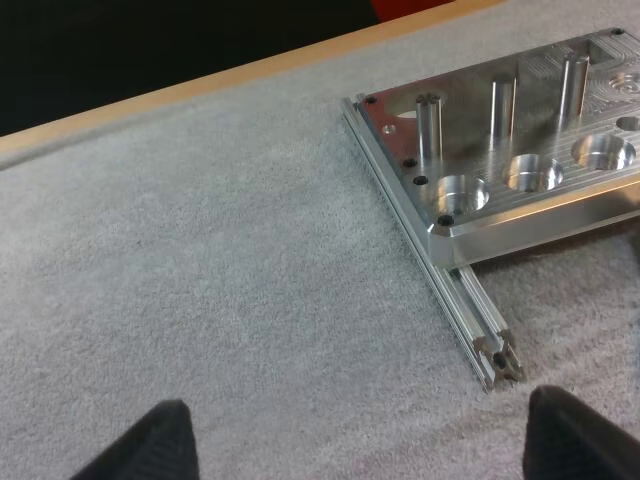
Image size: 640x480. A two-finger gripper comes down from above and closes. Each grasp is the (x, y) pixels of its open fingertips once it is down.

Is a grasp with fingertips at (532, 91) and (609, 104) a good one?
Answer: Yes

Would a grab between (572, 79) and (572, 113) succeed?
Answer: Yes

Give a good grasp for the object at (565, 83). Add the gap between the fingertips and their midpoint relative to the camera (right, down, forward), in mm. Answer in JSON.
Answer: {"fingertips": [[548, 95], [595, 96]], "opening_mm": 32, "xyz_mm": [174, -113, 445]}

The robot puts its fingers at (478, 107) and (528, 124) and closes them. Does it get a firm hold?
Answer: Yes

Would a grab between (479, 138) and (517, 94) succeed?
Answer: Yes

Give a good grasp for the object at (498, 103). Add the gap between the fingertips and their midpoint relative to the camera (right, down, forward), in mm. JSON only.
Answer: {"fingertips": [[483, 113], [520, 119]], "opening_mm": 28, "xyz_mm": [122, -97, 441]}

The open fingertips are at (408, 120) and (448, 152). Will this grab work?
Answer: Yes

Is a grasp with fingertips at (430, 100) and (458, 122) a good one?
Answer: No

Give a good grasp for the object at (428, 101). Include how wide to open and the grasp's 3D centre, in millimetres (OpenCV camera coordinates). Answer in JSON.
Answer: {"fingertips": [[401, 138], [456, 133]], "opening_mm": 38, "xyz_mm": [69, -83, 438]}

